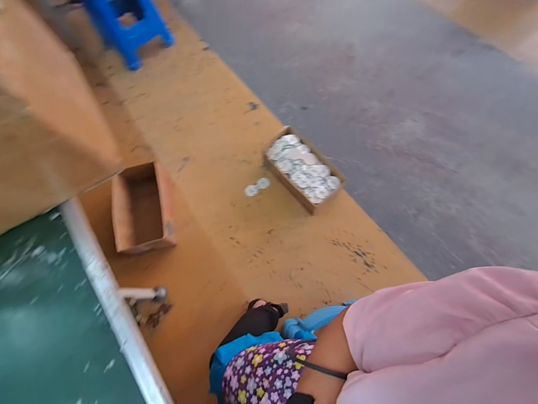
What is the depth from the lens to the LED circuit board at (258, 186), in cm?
128.6
